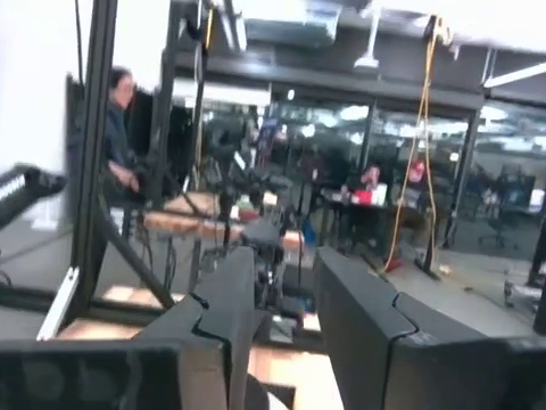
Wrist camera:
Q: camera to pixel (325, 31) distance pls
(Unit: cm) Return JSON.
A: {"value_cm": 357}
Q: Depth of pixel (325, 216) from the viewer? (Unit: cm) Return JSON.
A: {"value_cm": 464}
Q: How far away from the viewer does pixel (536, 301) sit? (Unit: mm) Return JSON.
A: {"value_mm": 3937}
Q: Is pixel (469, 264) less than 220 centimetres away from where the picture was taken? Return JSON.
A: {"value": false}
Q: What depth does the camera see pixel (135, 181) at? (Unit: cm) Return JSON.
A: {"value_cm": 214}
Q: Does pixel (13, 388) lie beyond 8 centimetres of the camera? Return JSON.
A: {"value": false}
